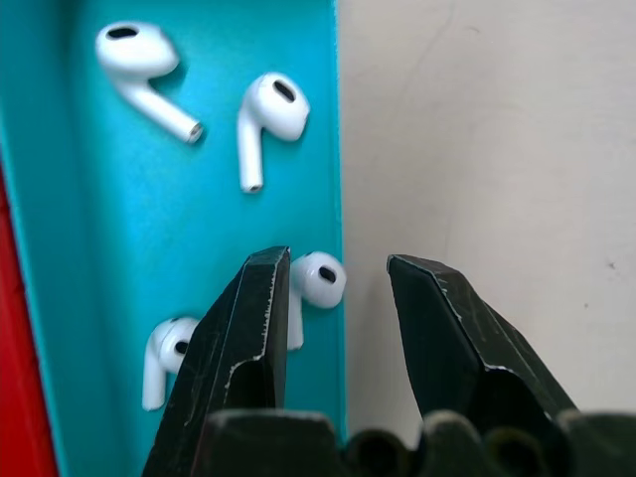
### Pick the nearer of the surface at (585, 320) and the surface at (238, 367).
The surface at (238, 367) sits closer.

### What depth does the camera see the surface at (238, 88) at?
Its depth is about 0.116 meters.

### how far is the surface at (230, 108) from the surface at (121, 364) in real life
Roughly 0.083 meters.

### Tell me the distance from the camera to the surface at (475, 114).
Maybe 0.126 meters.

